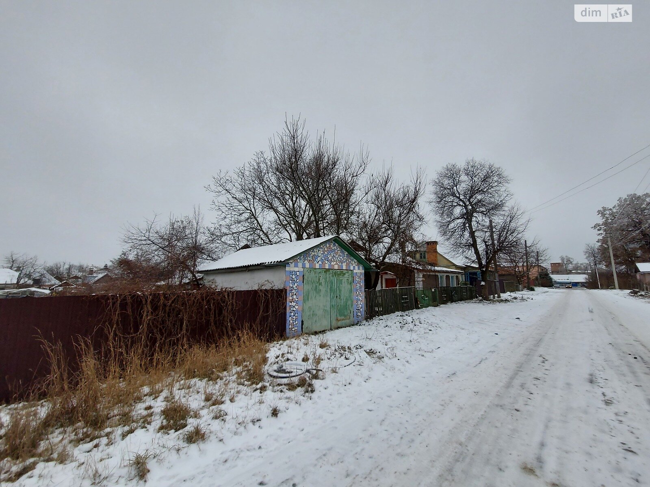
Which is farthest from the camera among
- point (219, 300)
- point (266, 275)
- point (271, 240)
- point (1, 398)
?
point (271, 240)

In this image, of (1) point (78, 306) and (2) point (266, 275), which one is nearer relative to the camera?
(1) point (78, 306)

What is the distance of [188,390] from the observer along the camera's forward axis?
4547 mm

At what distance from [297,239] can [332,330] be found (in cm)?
948

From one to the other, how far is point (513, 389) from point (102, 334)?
25.5ft

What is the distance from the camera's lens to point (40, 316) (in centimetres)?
486

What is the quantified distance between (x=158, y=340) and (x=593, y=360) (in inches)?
387

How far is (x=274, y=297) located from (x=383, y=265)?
10.9 m

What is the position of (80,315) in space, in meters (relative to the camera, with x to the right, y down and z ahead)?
(-4.79, 1.40, 5.26)

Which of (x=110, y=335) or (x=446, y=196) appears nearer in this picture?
(x=110, y=335)

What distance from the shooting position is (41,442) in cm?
316

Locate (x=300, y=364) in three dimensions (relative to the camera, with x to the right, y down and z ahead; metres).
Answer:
(-0.52, 2.59, 5.74)

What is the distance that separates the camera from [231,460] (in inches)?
112

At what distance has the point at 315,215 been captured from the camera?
17.8 m

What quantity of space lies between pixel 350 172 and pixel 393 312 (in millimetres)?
9205

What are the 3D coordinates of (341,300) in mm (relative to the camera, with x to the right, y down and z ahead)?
(676, 2346, 11039)

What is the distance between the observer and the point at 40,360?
188 inches

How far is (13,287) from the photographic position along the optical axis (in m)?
39.5

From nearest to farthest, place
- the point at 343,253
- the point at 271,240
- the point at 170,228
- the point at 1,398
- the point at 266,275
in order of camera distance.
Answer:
the point at 1,398, the point at 266,275, the point at 343,253, the point at 170,228, the point at 271,240

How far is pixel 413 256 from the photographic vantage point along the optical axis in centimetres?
1825

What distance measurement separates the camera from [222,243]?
1823cm

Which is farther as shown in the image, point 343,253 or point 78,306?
point 343,253

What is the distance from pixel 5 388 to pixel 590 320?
61.1 ft
